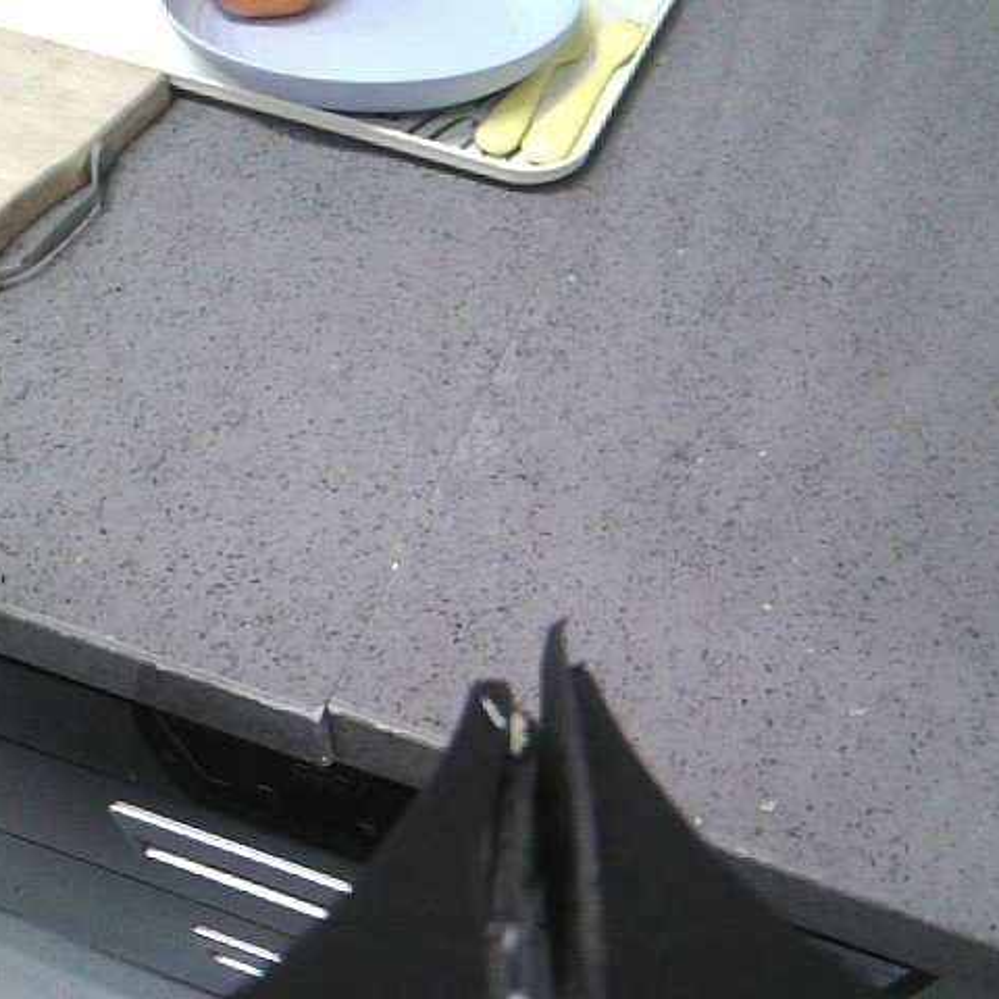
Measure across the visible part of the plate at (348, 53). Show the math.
Actual span ≈ 16.9 cm
Edge pixels: (200, 56), (548, 56)
Span in pixels = 548 - 200 = 348 px
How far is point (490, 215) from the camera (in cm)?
48.6
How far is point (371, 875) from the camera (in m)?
0.076
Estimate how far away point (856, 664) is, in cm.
34.9
